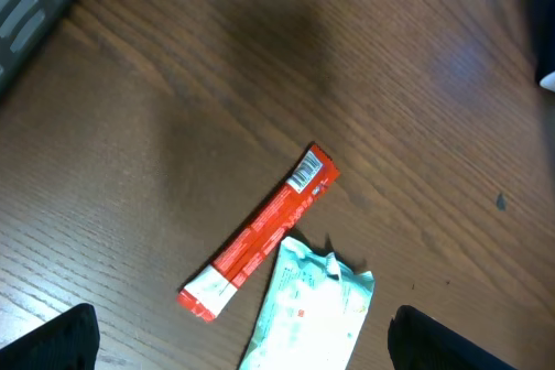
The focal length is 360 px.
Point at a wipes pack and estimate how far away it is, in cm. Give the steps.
Pixel: (318, 296)
Endpoints: (259, 316), (352, 349)
Span in pixels = sqrt((352 - 259)^2 + (349 - 316)^2) = 99 px
Actual span ≈ 7.3 cm
Depth = focal length * actual span / span in pixels = 360 * 7.3 / 99 = 26.5 cm
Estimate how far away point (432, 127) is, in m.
0.317
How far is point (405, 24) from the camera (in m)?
0.308
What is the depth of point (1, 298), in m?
0.229
